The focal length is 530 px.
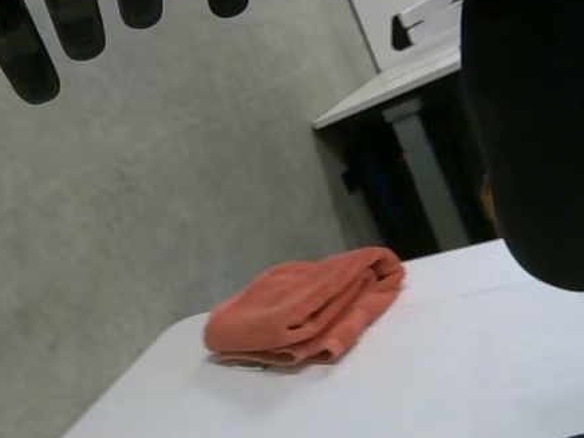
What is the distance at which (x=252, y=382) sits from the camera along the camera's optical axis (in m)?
0.601

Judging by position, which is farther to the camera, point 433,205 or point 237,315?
point 433,205

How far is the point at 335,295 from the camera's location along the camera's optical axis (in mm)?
598

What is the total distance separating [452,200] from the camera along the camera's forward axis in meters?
1.686

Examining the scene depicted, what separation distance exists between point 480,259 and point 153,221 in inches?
22.73

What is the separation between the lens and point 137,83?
40.63 inches

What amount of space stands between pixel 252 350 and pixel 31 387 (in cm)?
31.5

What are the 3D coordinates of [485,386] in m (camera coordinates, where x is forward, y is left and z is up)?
(0.440, -0.156, -0.136)

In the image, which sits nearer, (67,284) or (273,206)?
(67,284)

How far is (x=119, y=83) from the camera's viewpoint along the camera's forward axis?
984 millimetres

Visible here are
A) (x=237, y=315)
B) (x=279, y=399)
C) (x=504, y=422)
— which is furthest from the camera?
(x=237, y=315)

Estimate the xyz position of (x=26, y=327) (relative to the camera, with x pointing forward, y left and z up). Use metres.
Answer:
(0.685, 0.363, -0.149)

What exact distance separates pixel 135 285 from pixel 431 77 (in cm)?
111.1

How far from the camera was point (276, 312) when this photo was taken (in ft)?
1.897

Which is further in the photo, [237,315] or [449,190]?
[449,190]

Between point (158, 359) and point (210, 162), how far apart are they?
518 millimetres

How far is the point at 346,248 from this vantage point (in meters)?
1.738

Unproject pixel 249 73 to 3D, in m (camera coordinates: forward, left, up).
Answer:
(1.460, 0.119, 0.406)

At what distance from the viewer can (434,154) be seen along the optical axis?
1664mm

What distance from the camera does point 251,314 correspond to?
0.623 m

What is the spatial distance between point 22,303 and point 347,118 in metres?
1.352

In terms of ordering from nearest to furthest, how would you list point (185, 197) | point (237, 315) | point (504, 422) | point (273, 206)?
1. point (504, 422)
2. point (237, 315)
3. point (185, 197)
4. point (273, 206)

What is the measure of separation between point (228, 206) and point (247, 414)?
705 mm
